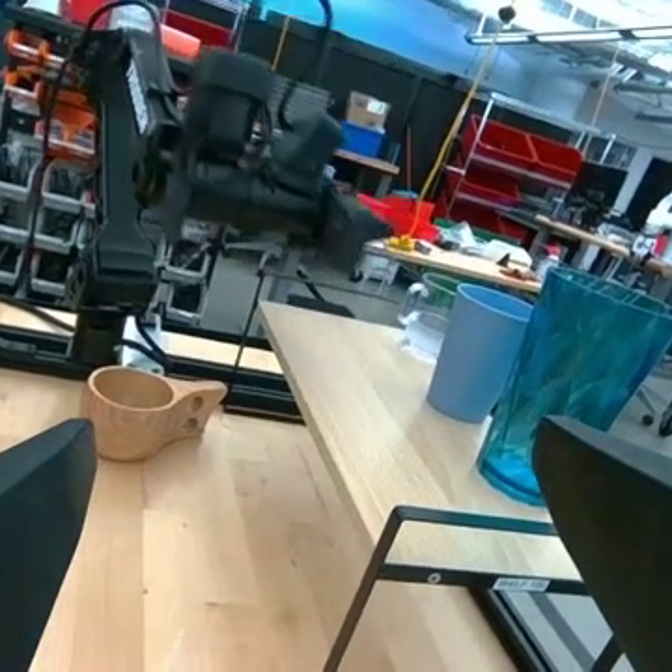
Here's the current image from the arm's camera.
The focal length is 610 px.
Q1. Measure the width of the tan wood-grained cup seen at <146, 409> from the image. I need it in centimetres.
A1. about 8.3 centimeters

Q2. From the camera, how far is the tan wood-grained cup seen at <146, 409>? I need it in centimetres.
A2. about 55.9 centimeters

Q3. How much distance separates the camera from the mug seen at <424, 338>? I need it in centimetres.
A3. about 65.7 centimeters

